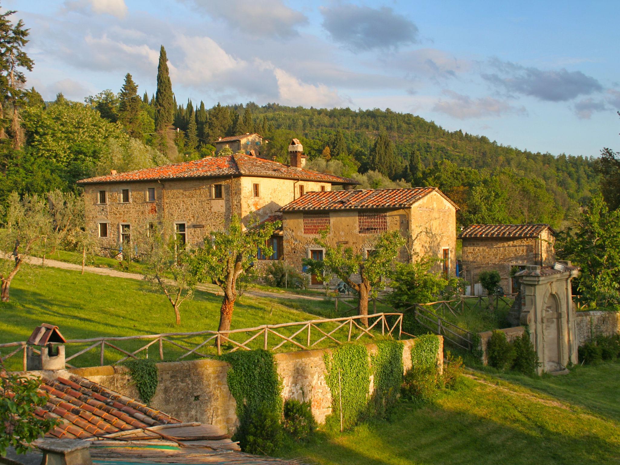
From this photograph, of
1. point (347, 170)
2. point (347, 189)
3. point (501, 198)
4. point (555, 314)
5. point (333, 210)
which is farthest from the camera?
point (347, 170)

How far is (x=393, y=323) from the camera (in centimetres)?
1891

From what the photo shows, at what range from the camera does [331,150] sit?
7281 centimetres

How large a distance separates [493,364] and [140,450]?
15.1m

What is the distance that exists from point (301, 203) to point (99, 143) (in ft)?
85.4

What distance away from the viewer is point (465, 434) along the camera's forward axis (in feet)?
46.6

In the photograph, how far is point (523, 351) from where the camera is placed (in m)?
19.8

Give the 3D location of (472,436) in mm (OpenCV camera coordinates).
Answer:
(4147, 5204, 14156)

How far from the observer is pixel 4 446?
15.5 feet

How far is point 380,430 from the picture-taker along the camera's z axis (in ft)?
45.3

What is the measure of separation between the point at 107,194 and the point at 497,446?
26259mm

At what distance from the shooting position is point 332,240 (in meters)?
26.5

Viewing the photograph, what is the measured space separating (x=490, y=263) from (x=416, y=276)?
32.9 ft

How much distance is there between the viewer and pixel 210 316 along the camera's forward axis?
1795 cm

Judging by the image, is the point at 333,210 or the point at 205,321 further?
the point at 333,210

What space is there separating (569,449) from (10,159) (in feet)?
128

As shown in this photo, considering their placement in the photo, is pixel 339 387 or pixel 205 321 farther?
pixel 205 321

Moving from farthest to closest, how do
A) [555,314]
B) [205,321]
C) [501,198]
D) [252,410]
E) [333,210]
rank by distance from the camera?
[501,198] > [333,210] > [555,314] > [205,321] > [252,410]

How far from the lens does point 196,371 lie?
36.0 feet

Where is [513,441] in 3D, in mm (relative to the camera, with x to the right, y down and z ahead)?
(5213, 5345, 14203)

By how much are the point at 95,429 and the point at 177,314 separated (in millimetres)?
8977

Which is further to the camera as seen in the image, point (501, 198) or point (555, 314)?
point (501, 198)

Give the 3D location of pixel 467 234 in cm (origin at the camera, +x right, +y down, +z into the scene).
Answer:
(804, 12, 2833)
